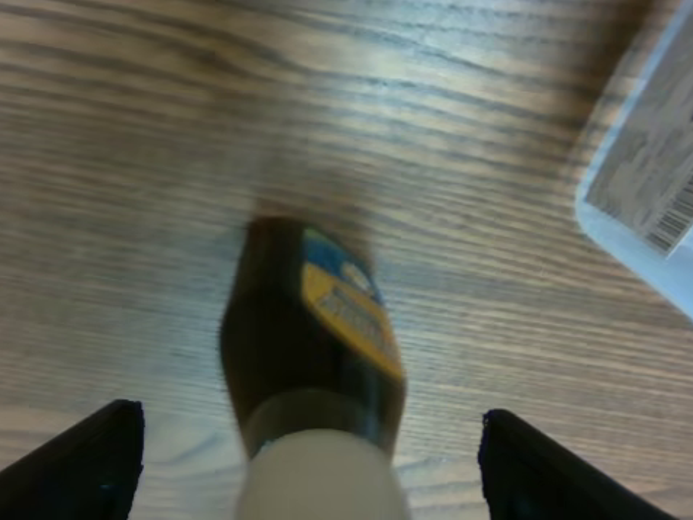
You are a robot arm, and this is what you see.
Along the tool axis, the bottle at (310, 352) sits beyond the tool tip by 0.8 cm.
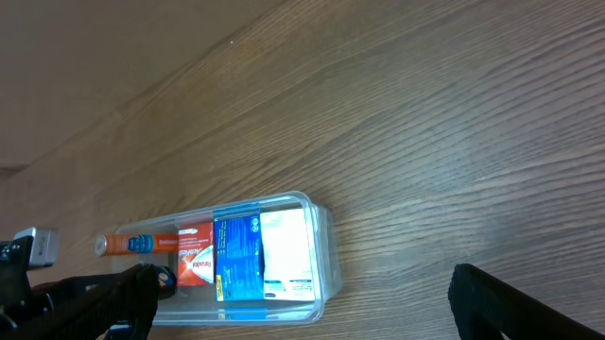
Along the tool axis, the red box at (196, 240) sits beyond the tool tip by 30.3 cm.
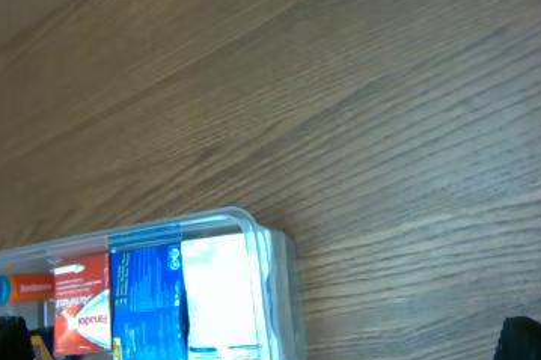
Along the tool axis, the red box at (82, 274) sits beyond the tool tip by 30.6 cm.
